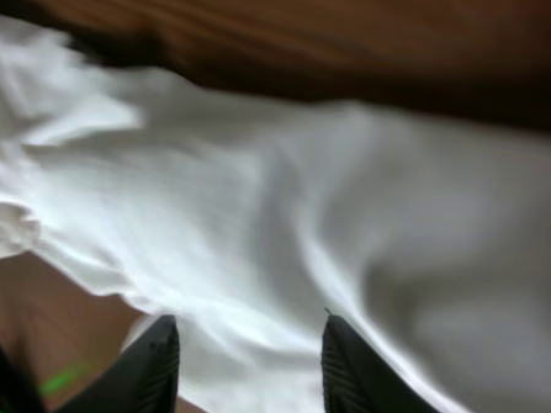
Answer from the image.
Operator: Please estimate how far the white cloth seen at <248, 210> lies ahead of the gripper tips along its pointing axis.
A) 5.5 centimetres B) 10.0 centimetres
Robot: A) 5.5 centimetres
